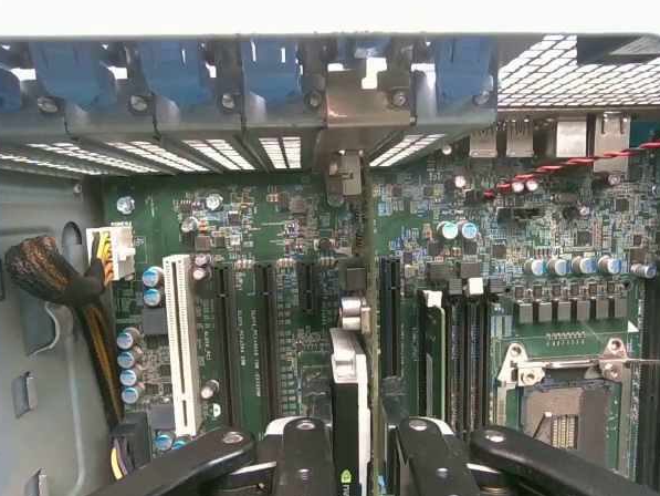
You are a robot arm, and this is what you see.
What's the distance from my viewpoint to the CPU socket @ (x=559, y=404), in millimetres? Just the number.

229

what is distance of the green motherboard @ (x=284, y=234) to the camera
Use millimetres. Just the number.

216

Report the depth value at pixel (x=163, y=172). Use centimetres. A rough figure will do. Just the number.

20

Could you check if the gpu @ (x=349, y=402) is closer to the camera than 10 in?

Yes.

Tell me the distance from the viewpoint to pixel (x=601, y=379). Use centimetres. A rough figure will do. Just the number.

23

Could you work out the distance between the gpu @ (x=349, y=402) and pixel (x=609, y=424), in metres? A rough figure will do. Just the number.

0.18

